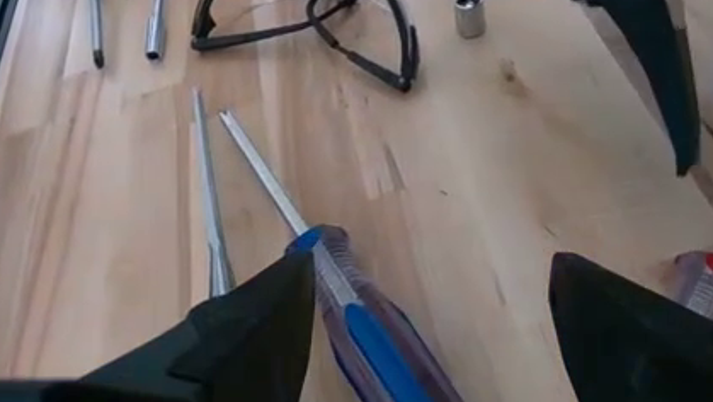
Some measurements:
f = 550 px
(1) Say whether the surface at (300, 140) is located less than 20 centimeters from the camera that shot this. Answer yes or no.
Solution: No
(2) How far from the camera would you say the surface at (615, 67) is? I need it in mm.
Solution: Approx. 256 millimeters
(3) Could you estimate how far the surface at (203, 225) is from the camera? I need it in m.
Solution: Approx. 0.270 meters
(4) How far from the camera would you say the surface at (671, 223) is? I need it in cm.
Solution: Approx. 21.2 centimeters
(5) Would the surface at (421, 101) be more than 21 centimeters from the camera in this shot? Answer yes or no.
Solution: Yes
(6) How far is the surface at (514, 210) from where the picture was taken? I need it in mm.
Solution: Approx. 232 millimeters
